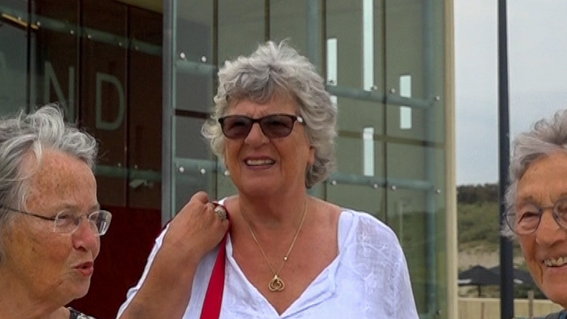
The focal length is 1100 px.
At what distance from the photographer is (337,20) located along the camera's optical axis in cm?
1627

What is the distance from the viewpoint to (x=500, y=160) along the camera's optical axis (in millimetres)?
15306

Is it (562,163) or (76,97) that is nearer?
(562,163)

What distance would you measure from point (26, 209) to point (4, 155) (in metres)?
0.14

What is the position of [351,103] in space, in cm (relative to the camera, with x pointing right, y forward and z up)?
(98, 1640, 81)

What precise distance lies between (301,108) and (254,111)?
0.13 m

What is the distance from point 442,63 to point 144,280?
15.3m

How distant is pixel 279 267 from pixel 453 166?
1527cm

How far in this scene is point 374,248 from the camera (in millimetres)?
2905

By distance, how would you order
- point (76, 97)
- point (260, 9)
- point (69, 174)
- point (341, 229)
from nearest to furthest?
1. point (69, 174)
2. point (341, 229)
3. point (260, 9)
4. point (76, 97)

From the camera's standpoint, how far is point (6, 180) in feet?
7.96

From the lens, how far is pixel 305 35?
1585 cm

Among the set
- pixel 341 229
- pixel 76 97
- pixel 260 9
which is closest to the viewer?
pixel 341 229

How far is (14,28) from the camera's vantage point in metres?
17.2

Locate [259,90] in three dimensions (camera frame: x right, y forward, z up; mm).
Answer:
(-63, 2895, 179)

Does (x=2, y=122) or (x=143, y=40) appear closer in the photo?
(x=2, y=122)

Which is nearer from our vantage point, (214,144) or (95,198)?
(95,198)

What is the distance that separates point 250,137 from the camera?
2865 mm

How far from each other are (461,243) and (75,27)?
1323 inches

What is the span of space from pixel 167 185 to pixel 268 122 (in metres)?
11.5

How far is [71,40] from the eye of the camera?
1817 cm

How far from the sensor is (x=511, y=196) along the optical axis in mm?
2751

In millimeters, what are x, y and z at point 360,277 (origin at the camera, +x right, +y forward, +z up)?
(192, 2837, -298)
